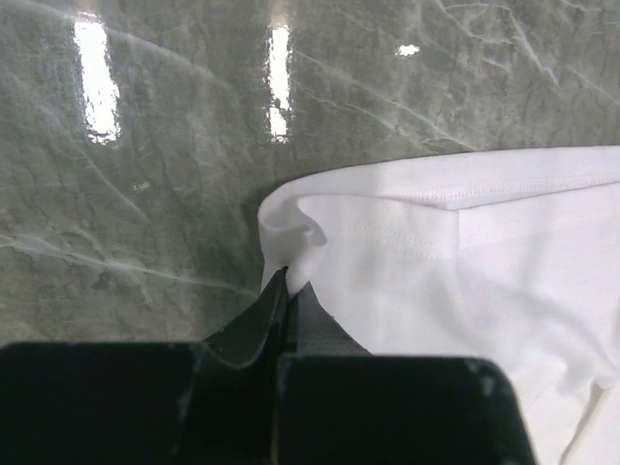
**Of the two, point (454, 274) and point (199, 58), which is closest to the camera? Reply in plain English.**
Of point (454, 274) and point (199, 58), the lower depth value goes to point (199, 58).

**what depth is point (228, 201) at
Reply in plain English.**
The range from the camera to point (228, 201) is 14.9 centimetres.

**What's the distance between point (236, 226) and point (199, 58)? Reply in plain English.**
The 3D distance between point (236, 226) and point (199, 58) comes to 6.2 centimetres.

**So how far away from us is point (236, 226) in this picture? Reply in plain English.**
Along the camera's viewing axis, point (236, 226) is 15.3 centimetres out.

